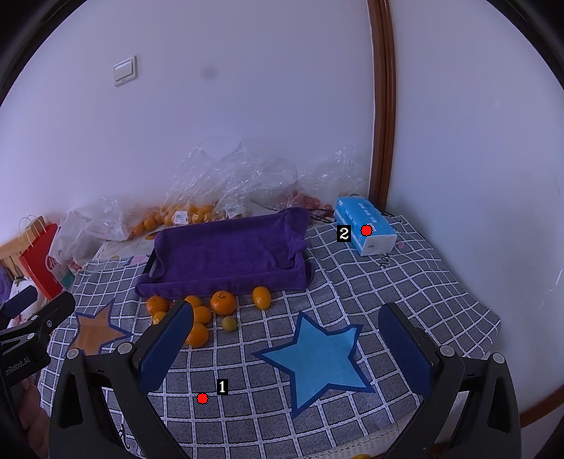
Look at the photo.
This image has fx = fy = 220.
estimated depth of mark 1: 21.8 centimetres
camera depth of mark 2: 41.5 centimetres
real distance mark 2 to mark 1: 41.1 centimetres
